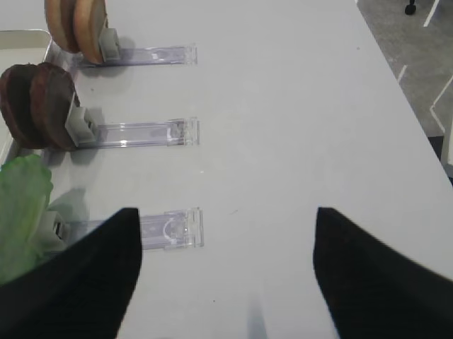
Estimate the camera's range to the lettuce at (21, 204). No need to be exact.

Approximately 27 centimetres

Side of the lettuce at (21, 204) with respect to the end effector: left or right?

Left

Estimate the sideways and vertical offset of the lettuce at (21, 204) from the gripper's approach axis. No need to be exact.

Left by 16 centimetres, down by 6 centimetres

